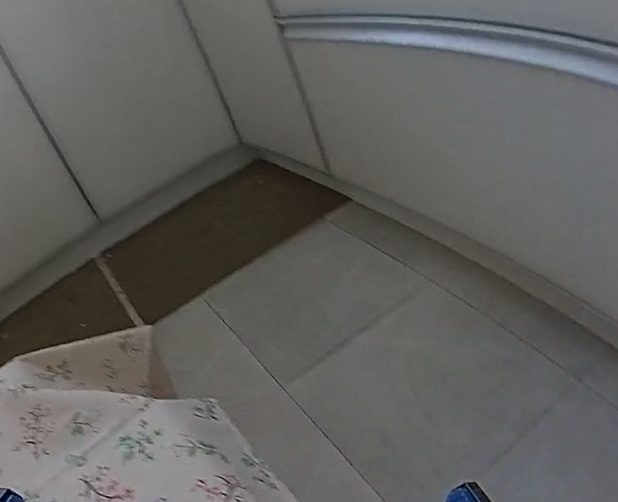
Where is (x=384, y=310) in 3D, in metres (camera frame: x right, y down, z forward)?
(0.117, 0.089, 0.789)

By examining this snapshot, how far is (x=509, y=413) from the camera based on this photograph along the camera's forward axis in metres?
0.582

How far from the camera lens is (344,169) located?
940mm

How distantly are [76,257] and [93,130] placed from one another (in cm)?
31.4

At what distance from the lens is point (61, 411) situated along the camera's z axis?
400 millimetres

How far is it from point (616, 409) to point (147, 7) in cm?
113.8

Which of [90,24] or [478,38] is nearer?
[478,38]

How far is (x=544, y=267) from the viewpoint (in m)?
0.623

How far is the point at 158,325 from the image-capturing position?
2.989ft

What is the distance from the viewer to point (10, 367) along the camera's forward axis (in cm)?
47.1

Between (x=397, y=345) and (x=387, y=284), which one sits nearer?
(x=397, y=345)

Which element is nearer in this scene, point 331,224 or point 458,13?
point 458,13

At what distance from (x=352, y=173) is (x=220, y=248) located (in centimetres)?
32.2

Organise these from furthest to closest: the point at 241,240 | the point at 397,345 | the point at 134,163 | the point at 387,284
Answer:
the point at 134,163, the point at 241,240, the point at 387,284, the point at 397,345

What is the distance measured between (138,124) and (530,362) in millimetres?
941

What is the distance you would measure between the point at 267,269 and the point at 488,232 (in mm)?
427

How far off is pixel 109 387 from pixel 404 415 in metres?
0.363

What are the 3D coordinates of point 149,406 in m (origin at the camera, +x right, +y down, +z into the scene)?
(-0.129, 0.124, 0.390)

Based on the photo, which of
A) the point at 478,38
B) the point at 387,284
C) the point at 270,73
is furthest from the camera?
the point at 270,73

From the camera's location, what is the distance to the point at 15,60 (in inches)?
35.68

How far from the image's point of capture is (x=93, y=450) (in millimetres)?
364

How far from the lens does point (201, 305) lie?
922 millimetres

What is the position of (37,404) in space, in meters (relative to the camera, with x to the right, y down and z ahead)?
(-0.248, 0.135, 0.410)
